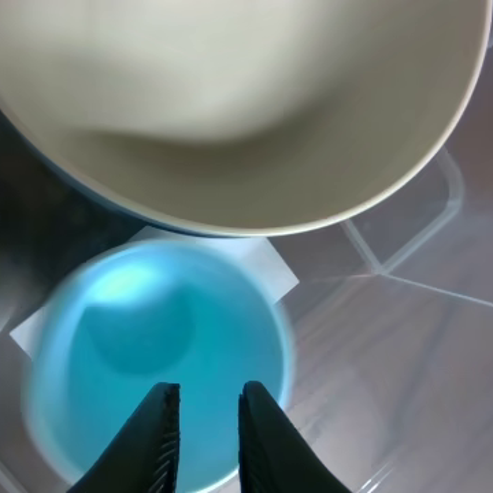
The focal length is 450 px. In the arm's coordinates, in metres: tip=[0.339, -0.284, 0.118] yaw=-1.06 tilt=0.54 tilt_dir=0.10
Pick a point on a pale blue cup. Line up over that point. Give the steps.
Pale blue cup: pixel (160, 315)
Going straight down, the gripper lands at: (139, 329)
Gap right in the picture ~ 0.010 m
Gap up in the picture ~ 0.006 m
Picture right, in the arm's axes = (cos(yaw), sin(yaw)) = (cos(-1.06), sin(-1.06)) = (0.489, -0.872)
Picture up, in the arm's axes = (-sin(yaw), cos(yaw)) = (0.872, 0.489)
Move = gap right * picture right + gap up * picture up = 0.010 * (0.489, -0.872) + 0.006 * (0.872, 0.489) = (0.010, -0.006) m
Goal = tip + move = (0.339, -0.284) + (0.010, -0.006) = (0.349, -0.290) m
Distance to move = sqrt(0.010**2 + (-0.006)**2) = 0.012 m
Lined up before moving (within 0.02 m)? 0.012 < 0.02, so yes
